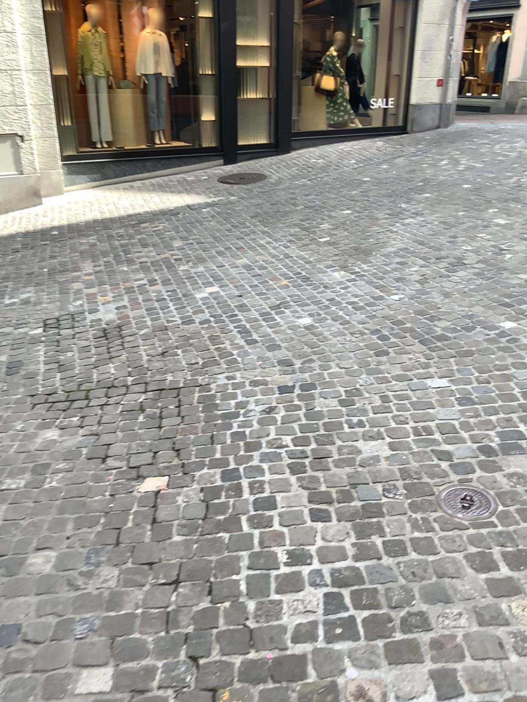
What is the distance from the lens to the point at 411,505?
223 cm

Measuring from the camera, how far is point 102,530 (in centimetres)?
224

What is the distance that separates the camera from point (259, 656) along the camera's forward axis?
1689 millimetres

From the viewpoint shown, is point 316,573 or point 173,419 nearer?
point 316,573

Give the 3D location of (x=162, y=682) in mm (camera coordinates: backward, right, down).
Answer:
(-1628, -270, 884)

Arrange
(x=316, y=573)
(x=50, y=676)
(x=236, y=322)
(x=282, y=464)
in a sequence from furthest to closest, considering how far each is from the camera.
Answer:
(x=236, y=322) → (x=282, y=464) → (x=316, y=573) → (x=50, y=676)

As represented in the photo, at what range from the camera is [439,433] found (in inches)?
105

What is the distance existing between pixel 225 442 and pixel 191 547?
694 millimetres

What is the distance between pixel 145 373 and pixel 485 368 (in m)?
1.87

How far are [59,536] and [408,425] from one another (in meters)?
1.53

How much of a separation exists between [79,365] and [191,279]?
1.54 meters

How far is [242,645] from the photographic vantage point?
68.1 inches

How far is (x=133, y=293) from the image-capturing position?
4.80 m

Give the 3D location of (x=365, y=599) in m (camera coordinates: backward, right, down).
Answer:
(-1.85, 0.31, 0.75)

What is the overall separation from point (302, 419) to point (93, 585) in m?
1.23

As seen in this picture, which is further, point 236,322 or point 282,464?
point 236,322

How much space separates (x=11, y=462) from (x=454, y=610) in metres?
1.97

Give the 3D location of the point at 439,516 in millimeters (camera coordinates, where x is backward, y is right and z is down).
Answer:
(-2158, 623, 585)

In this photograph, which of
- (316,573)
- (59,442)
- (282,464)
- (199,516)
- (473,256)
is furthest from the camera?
(473,256)

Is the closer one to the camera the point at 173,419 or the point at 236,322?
the point at 173,419

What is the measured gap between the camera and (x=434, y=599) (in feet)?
5.98

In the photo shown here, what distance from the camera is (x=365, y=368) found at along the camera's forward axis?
3.30 m

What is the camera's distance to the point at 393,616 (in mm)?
1779
